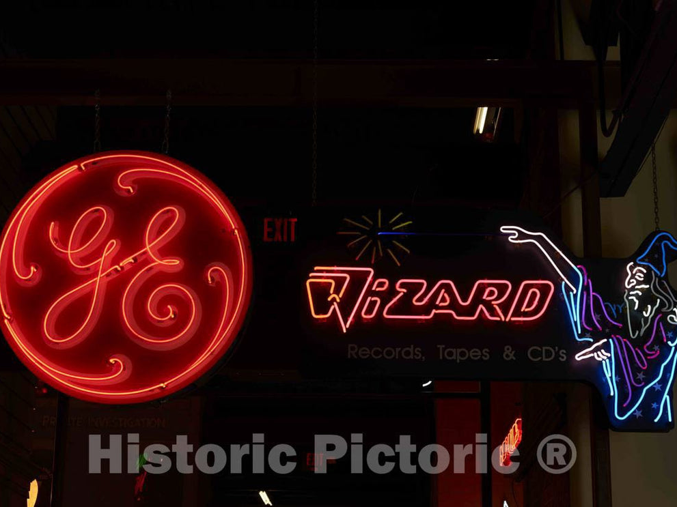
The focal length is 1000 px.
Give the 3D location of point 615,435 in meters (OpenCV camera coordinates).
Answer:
(1.53, 1.01, 5.53)

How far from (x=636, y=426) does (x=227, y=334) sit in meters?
2.10

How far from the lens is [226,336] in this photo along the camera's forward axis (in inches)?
190

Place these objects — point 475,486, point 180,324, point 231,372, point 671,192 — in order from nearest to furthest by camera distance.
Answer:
point 180,324
point 671,192
point 231,372
point 475,486

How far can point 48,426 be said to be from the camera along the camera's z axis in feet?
27.1

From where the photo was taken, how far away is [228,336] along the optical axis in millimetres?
4832

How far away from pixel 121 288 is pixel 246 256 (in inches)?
26.3

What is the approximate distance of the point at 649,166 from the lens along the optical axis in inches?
237

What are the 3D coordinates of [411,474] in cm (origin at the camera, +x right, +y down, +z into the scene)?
(65, 196, 884)

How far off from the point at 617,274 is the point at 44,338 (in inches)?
117

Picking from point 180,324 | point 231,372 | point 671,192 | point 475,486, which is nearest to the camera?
point 180,324

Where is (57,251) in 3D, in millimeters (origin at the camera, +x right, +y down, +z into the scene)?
(-1453, -11, 5154)

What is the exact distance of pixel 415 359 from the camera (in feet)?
16.9

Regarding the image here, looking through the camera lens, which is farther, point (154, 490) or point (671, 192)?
point (154, 490)

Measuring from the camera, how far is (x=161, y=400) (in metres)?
4.86

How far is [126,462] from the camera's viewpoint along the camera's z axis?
8.52m

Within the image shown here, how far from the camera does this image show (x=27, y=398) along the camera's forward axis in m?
7.70

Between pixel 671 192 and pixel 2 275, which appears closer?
pixel 2 275

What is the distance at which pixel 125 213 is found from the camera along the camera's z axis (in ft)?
17.1

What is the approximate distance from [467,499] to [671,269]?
12.8ft

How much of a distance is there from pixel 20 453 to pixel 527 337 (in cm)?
417

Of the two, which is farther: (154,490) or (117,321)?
(154,490)

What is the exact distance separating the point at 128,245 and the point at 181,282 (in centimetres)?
36
